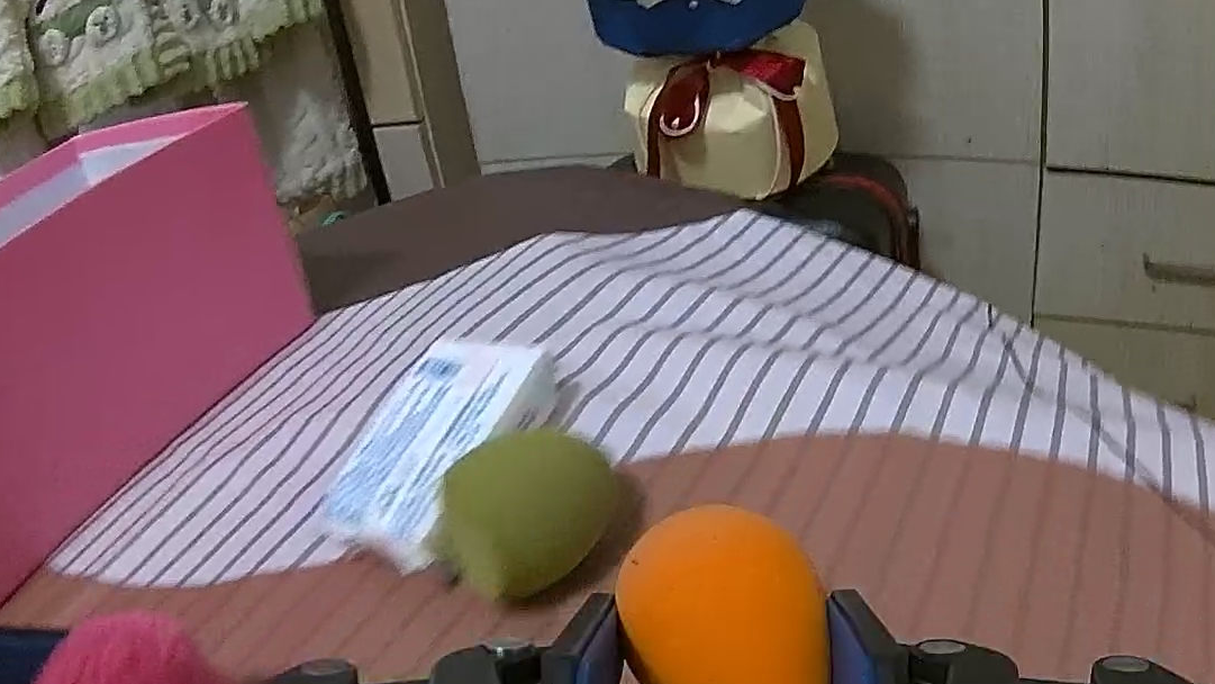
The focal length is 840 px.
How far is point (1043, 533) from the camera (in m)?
0.219
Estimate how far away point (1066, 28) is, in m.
0.733
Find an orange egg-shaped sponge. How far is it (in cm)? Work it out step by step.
Pixel: (717, 592)
Opposite edges: (625, 643), (826, 634)
Apparent size = sqrt((826 - 625)**2 + (643 - 634)**2) = 201 px
Actual size ~ 3.3 cm
Depth = focal length * actual size / apparent size = 840 * 3.3 / 201 = 13.8 cm
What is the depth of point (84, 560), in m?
0.240
